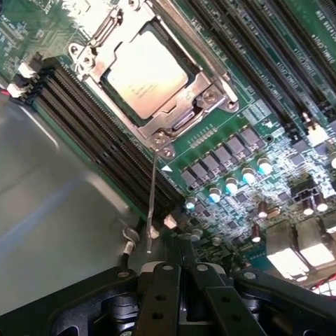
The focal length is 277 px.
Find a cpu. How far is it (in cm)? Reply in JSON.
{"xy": [145, 70], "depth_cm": 17.0}
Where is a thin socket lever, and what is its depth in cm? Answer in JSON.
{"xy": [152, 199], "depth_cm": 21.8}
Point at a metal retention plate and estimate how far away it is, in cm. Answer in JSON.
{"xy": [91, 53], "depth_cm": 17.8}
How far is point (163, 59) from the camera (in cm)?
16.4
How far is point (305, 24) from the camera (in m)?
0.141
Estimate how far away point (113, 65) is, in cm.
17.6
